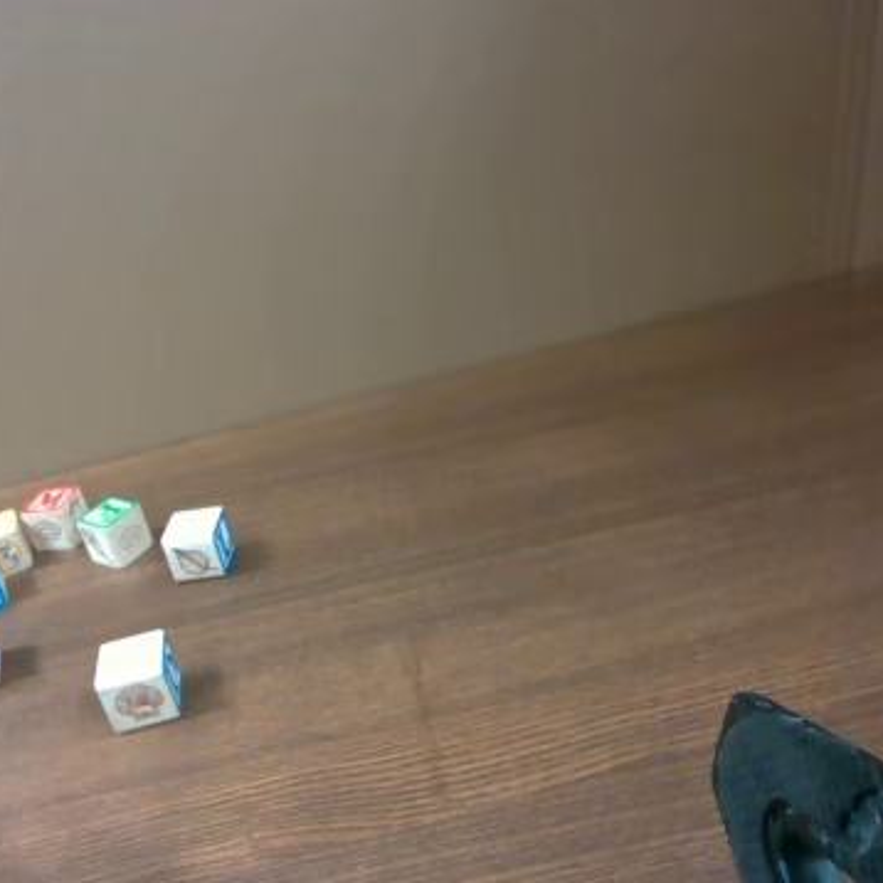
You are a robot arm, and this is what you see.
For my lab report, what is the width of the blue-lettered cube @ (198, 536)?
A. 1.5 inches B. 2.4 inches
A
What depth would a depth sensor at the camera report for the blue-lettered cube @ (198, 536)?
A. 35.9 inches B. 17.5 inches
B
